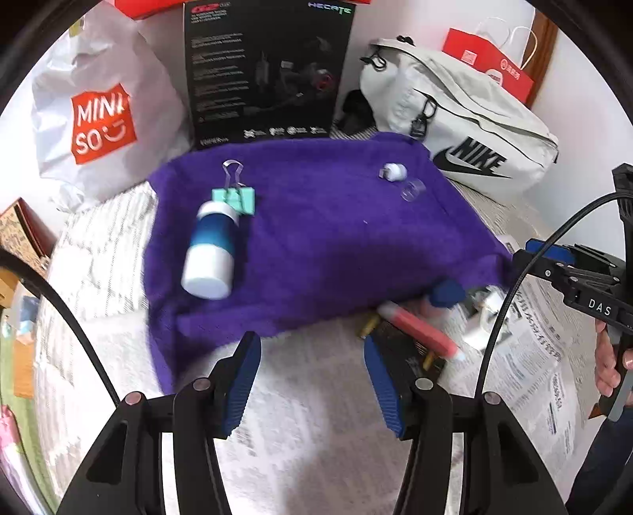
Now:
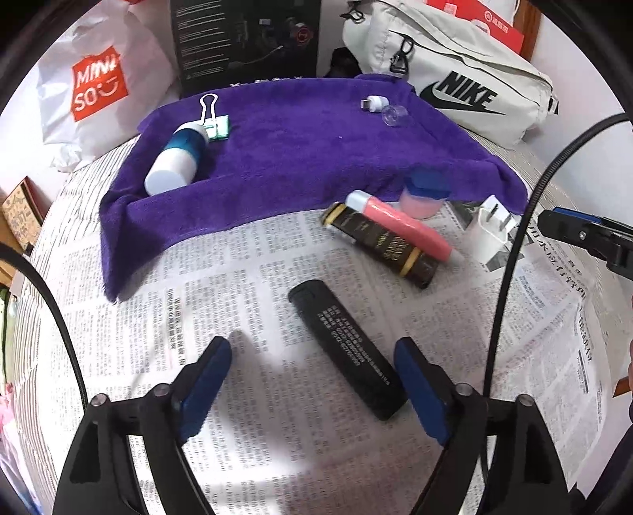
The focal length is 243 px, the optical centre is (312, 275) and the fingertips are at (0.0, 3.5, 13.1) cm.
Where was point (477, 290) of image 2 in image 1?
[472, 374]
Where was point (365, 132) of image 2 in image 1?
[387, 213]
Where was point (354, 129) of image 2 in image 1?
[376, 207]
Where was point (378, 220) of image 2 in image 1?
[404, 328]
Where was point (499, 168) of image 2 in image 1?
[503, 258]
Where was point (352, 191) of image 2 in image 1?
[383, 301]
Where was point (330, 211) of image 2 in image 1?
[365, 323]
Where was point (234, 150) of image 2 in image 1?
[265, 236]
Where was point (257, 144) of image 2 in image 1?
[287, 228]
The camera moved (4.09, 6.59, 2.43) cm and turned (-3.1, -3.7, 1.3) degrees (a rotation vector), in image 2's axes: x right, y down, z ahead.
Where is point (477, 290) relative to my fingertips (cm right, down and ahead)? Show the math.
Match in image 1: (472, 374)
Lens distortion: too large to triangulate
Estimated depth ~ 13.9 cm
Right of the camera ~ 11.3 cm
Down from the camera ~ 1.0 cm
Offset = (right, down, depth) - fingertips = (11.3, 1.0, 13.9) - (0.0, 3.5, 13.1) = (11.3, -2.5, 0.8) cm
Between the fingers? no
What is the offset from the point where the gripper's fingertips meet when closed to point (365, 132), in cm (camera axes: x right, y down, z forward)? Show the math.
Match in image 1: (387, 213)
Lens distortion: too large to triangulate
Estimated depth ~ 21.9 cm
Right of the camera ~ 5.6 cm
Down from the camera ~ -15.0 cm
Offset = (right, down, depth) - fingertips = (5.6, -15.0, 21.9) - (0.0, 3.5, 13.1) = (5.6, -18.5, 8.8) cm
Between the fingers? no
